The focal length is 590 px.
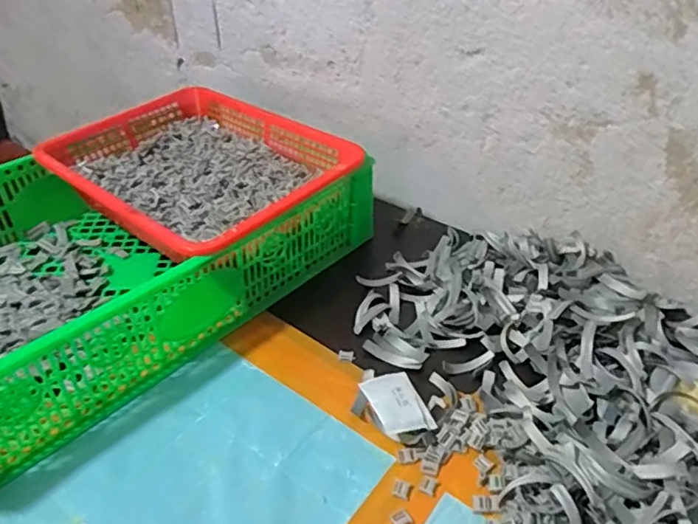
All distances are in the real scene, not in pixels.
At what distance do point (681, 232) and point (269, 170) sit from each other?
0.418 m

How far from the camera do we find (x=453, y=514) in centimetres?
40.4

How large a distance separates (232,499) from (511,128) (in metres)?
0.437

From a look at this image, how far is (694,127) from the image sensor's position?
499 millimetres

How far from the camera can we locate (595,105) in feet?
1.772

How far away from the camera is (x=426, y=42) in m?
0.611

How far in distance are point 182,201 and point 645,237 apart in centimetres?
47.9

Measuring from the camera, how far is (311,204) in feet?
1.886

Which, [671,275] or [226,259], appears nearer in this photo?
[226,259]

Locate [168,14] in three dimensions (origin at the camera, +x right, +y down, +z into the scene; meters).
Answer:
(-0.260, -0.356, 0.843)

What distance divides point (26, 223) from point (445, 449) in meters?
0.503

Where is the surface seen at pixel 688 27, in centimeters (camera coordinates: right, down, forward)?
(27.1, -18.7, 46.7)

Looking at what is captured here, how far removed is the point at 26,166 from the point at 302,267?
0.308 meters

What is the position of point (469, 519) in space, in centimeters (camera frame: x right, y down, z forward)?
(8.3, 17.6, 40.1)

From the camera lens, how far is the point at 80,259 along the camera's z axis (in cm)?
60.5

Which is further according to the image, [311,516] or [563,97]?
[563,97]

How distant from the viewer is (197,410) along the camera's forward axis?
47.3 cm

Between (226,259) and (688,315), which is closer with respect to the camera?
(226,259)

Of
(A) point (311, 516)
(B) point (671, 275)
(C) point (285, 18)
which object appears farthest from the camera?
(C) point (285, 18)

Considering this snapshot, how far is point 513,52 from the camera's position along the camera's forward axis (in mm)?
563

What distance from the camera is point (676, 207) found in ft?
1.761

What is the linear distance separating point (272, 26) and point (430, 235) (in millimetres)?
331

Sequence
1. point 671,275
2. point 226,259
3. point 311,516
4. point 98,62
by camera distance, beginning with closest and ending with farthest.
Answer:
point 311,516, point 226,259, point 671,275, point 98,62
